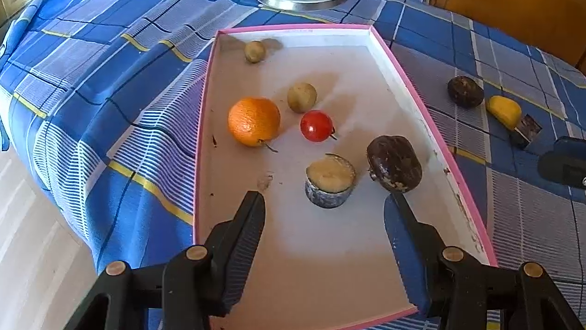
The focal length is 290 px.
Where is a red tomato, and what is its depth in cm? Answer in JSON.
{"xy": [316, 126], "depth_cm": 22.5}
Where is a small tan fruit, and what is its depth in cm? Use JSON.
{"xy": [301, 95], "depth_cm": 24.8}
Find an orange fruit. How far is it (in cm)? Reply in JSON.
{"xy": [251, 118], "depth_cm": 20.6}
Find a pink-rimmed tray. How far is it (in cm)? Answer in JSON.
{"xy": [324, 275], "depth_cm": 16.8}
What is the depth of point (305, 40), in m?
0.33
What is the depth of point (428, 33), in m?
0.41
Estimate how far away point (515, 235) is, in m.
0.20
